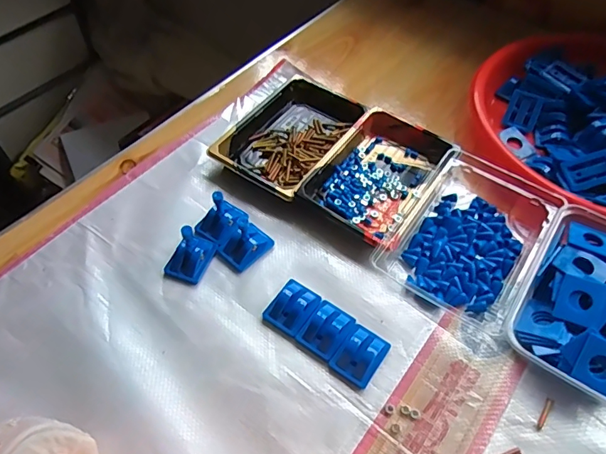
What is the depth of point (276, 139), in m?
0.50
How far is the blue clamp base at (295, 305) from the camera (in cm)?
39.2
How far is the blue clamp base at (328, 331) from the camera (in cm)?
38.5
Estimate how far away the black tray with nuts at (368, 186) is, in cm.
47.3
